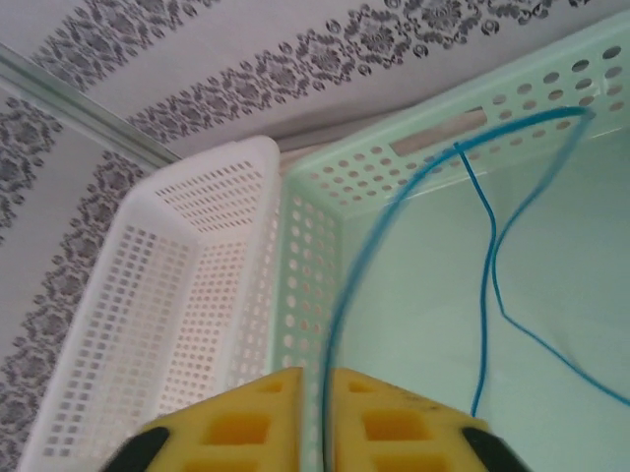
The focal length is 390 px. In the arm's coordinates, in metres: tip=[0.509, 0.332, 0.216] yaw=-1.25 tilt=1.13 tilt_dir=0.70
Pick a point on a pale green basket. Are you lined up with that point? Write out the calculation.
Pale green basket: at (413, 147)
Where the gripper would land if lowered straight down: (518, 436)
Offset right in the image ≈ -0.010 m
Offset up in the image ≈ 0.191 m
Image right, in the arm's axes = (cos(yaw), sin(yaw)) = (cos(-1.25), sin(-1.25)) = (0.315, -0.949)
Image up, in the arm's axes = (-sin(yaw), cos(yaw)) = (0.949, 0.315)
Move = offset right × image right + offset up × image up = -0.010 × (0.315, -0.949) + 0.191 × (0.949, 0.315) = (0.178, 0.070) m
Target = tip + move = (0.509, 0.332) + (0.178, 0.070) = (0.687, 0.402) m
Length of the move = √(0.178² + 0.070²) = 0.191 m
Lined up (within 0.02 m)? 0.191 ≥ 0.02, so no
